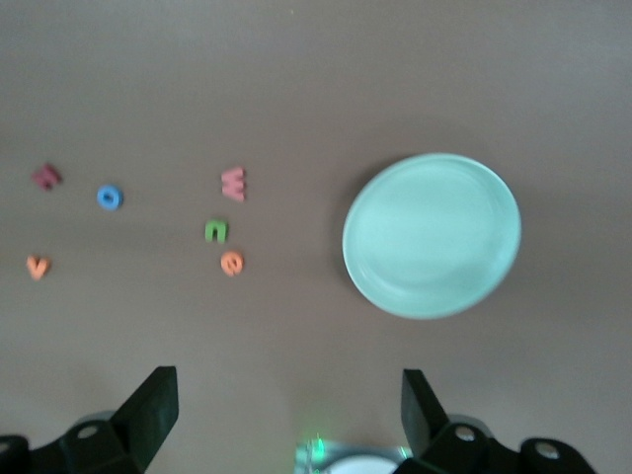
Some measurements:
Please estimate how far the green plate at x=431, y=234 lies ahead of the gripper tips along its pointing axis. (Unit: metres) 0.287 m.
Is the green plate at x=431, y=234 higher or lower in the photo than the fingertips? Higher.
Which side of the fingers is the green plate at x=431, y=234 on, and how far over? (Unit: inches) 5.7 in to the right.
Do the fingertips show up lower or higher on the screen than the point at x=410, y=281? Lower.
